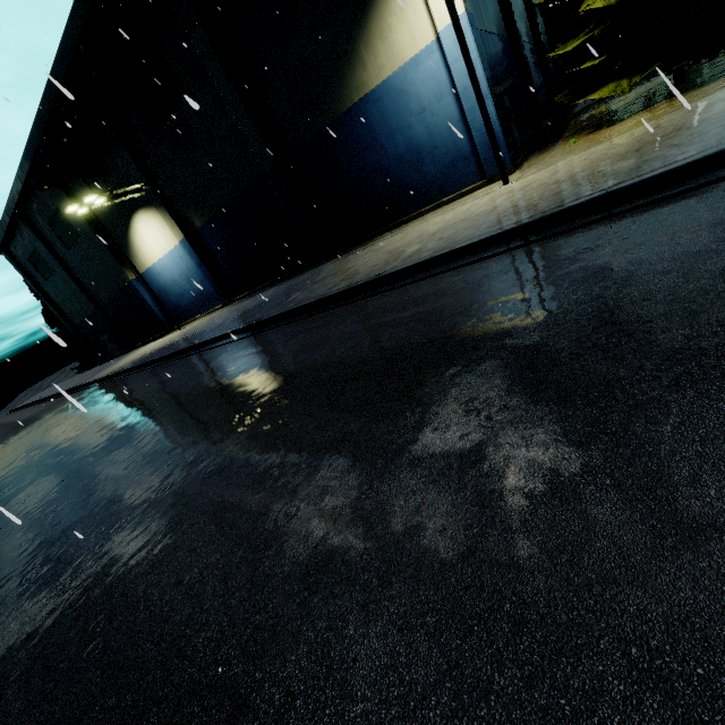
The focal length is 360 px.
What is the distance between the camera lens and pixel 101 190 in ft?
87.6

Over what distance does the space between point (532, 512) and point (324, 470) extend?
6.08 feet

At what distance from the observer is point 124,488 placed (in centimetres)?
538

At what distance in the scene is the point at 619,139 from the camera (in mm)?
8570

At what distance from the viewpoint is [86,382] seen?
82.7 feet

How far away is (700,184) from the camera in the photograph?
466cm

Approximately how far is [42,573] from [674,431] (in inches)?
250

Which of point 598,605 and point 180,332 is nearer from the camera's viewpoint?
point 598,605

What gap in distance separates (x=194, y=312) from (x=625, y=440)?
1263 inches

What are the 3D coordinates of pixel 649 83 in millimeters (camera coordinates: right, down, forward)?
(14037, -13649, 17719)

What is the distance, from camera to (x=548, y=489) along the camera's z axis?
212cm

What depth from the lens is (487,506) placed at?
2.21 m

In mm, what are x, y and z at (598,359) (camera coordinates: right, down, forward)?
(1863, -22, 2859)

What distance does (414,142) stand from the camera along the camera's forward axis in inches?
592

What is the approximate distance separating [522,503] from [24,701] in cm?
386

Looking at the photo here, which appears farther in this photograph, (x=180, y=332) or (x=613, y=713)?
(x=180, y=332)

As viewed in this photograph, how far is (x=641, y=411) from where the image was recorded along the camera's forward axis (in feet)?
7.44

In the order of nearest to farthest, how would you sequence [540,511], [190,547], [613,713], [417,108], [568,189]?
[613,713], [540,511], [190,547], [568,189], [417,108]

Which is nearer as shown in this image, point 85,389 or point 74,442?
point 74,442

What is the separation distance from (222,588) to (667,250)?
519cm

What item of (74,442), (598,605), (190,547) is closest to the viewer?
(598,605)

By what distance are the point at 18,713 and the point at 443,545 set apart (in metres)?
3.31

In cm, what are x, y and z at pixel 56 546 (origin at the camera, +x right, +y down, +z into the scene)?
(-403, 242, 477)
